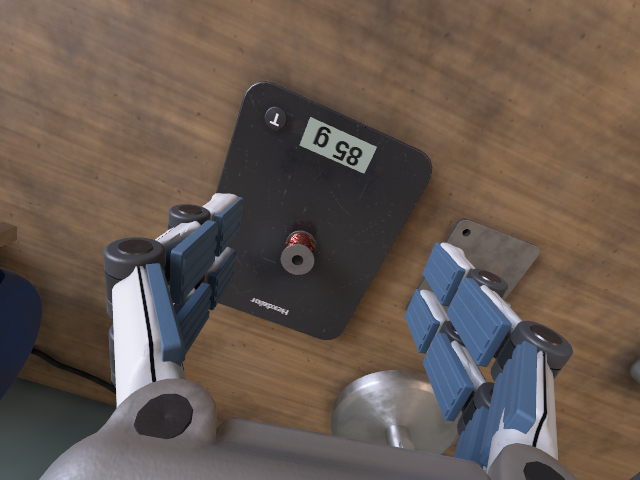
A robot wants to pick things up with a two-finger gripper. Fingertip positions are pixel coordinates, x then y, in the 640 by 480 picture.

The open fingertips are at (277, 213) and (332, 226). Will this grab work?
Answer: No

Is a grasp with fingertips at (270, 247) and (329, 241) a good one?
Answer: Yes

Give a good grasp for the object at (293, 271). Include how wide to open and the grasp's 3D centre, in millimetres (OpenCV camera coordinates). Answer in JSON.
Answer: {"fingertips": [[273, 241], [327, 253]], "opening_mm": 51, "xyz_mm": [-18, 7, 285]}

